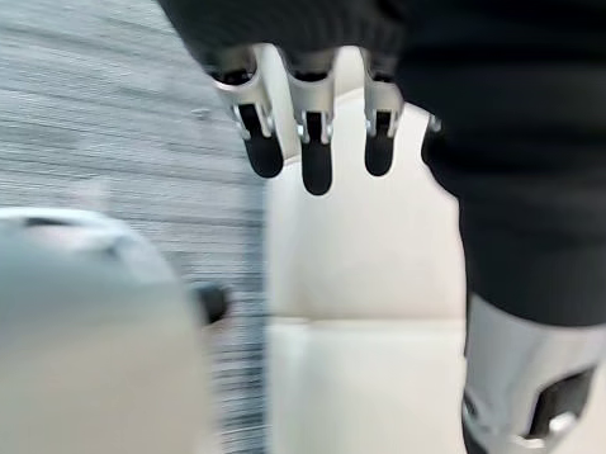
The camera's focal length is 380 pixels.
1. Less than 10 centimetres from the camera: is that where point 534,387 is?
yes
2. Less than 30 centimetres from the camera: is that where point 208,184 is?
no
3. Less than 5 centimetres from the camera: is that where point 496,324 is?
no
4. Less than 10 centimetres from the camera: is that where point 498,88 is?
yes
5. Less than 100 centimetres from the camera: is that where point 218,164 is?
yes
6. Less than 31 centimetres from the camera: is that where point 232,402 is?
no
